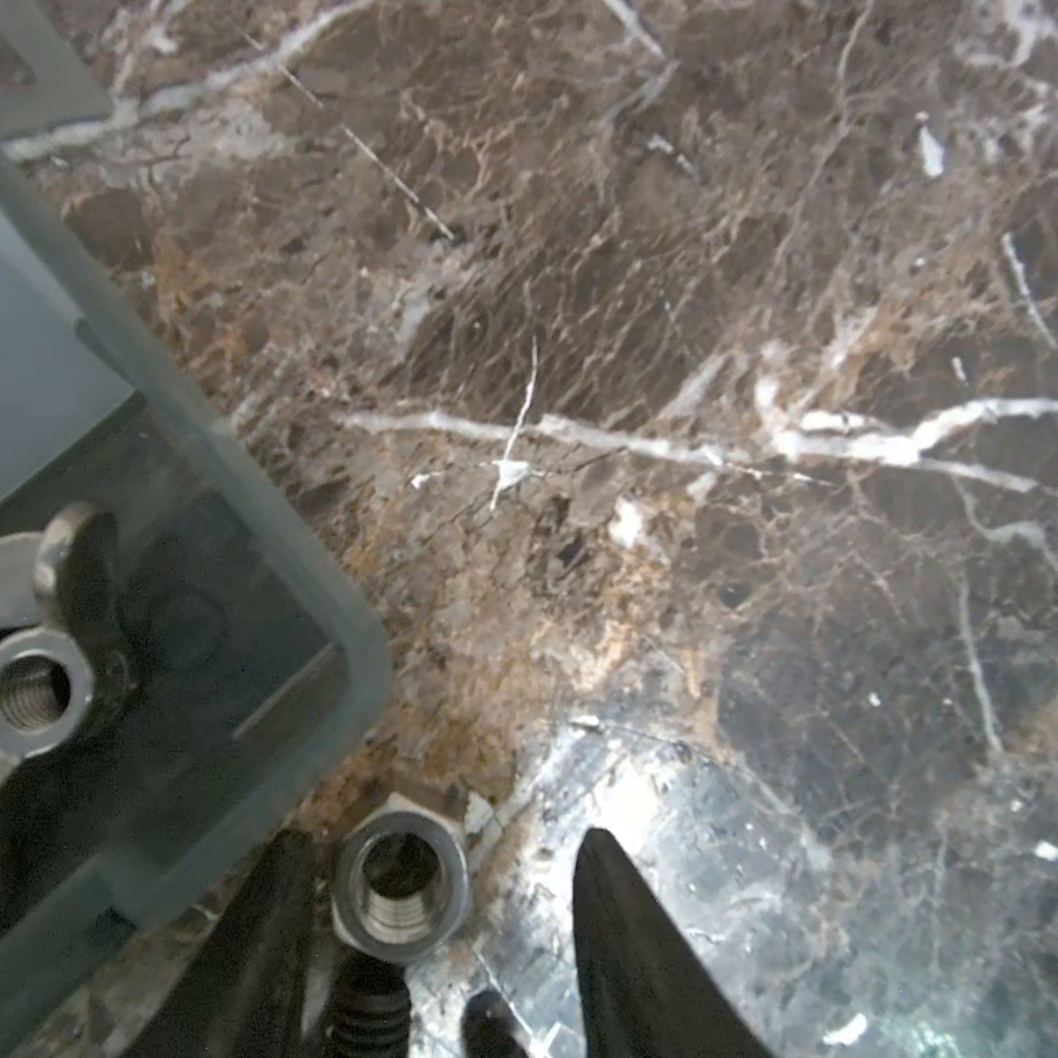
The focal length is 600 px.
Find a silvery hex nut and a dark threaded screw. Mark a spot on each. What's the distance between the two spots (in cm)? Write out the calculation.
Silvery hex nut: at (397, 884), depth ≈ 11.1 cm
Dark threaded screw: at (367, 1002), depth ≈ 9.9 cm
Gap across the image ≈ 1.2 cm
Depth gap = 11.1 − 9.9 = 1.2 cm
Total distance = √(gap across the image² + depth gap²) = √(1.2² + 1.2²) = 1.7 cm
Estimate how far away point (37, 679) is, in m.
0.09
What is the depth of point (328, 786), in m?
0.11
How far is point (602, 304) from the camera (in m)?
0.13
